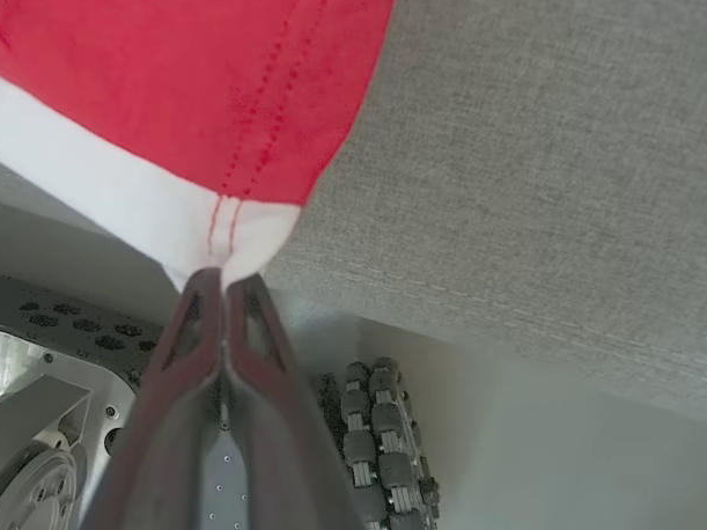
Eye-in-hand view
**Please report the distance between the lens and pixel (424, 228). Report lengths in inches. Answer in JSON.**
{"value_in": 6.7}

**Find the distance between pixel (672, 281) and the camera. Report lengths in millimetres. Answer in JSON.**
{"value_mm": 172}

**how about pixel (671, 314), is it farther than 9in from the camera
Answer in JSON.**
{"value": false}

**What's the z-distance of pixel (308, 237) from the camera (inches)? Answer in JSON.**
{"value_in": 6.8}

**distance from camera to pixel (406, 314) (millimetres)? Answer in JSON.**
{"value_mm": 179}

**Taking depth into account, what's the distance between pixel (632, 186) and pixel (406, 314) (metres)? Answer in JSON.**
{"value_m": 0.068}

